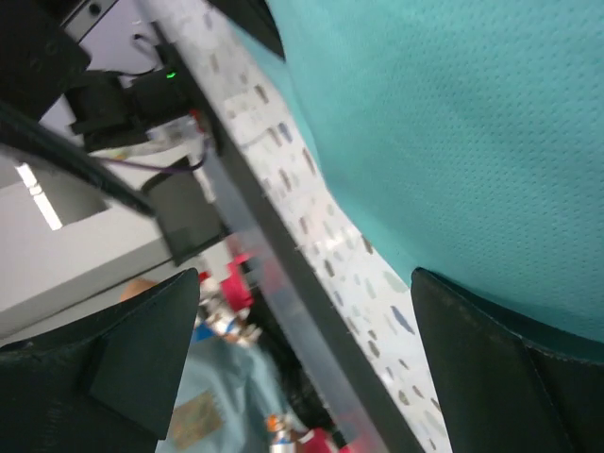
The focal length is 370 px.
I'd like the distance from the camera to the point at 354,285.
Estimated at 255 mm.
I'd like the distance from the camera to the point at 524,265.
Estimated at 95 mm.
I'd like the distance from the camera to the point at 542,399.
Estimated at 68 mm.
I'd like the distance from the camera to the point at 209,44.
Estimated at 310 mm.
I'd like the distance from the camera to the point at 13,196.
Estimated at 1981 mm.
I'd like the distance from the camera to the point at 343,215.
Estimated at 213 mm.
